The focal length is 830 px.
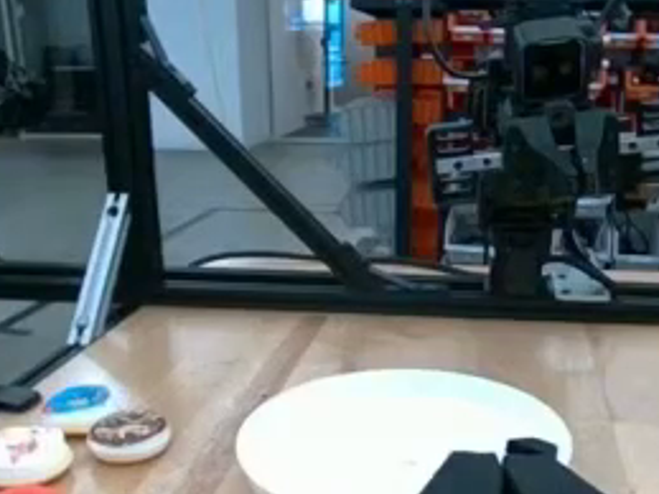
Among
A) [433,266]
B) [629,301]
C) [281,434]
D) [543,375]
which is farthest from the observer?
[433,266]

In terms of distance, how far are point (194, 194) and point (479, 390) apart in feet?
10.875

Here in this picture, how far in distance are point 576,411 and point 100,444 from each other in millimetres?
310

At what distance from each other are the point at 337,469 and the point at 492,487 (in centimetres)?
40.1

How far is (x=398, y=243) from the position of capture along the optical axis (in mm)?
2614

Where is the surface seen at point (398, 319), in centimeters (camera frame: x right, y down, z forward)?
(6.4, 6.6, 74.0)

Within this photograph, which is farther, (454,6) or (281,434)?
(454,6)

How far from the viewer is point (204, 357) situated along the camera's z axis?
0.663 metres

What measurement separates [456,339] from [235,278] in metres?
0.247

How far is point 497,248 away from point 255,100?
4045mm

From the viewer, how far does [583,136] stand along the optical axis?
55.3cm

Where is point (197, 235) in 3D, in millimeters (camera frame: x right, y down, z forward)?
(-529, -38, 3460)

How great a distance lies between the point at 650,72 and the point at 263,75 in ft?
9.320

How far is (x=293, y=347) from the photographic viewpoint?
2.218 ft

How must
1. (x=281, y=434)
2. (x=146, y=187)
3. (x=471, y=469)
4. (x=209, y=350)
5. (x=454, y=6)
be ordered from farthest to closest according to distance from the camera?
(x=454, y=6) → (x=146, y=187) → (x=209, y=350) → (x=281, y=434) → (x=471, y=469)

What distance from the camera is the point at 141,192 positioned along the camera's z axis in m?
0.774

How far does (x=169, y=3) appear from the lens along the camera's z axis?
4.654 metres

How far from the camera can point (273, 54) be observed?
182.59 inches

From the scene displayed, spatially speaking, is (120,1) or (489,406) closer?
(489,406)

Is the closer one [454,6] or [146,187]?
[146,187]

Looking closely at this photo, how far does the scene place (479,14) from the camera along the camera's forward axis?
2.361 metres

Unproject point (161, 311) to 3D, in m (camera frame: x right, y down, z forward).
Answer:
(-0.152, 0.061, 0.773)

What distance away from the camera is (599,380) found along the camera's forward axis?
591 millimetres
